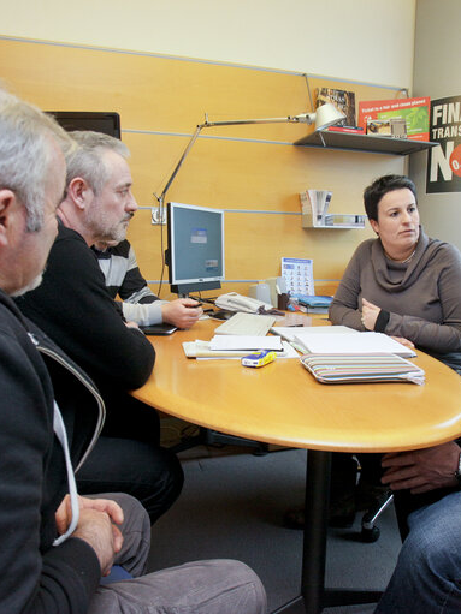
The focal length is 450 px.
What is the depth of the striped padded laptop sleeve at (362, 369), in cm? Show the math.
Opposite edges: (306, 369), (422, 369)
Actual span parallel to the image plane ~ 28.5 cm
Span in pixels = 422 - 306 = 116 px
Distance = focal length * actual span / span in pixels = 450 * 28.5 / 116 = 110.6 cm
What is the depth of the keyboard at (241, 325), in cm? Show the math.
Opposite edges: (221, 323), (273, 325)
Actual span parallel to the image plane ~ 19.3 cm
Span in pixels = sqrt((273 - 221)**2 + (325 - 323)**2) = 52 px
Distance = focal length * actual span / span in pixels = 450 * 19.3 / 52 = 167.0 cm
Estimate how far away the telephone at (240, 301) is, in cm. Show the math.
Opposite edges: (216, 297), (269, 310)
Actual span parallel to the image plane ~ 26.6 cm
Span in pixels = sqrt((269 - 216)**2 + (310 - 297)**2) = 55 px
Distance = focal length * actual span / span in pixels = 450 * 26.6 / 55 = 217.6 cm
